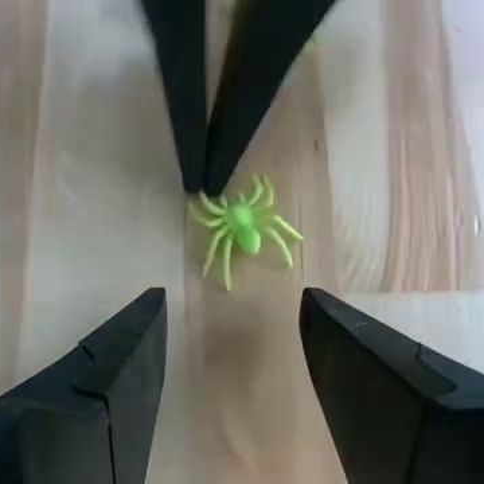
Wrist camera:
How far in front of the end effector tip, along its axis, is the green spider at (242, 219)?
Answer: Estimated 2.7 centimetres.
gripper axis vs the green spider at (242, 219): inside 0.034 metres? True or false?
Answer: True
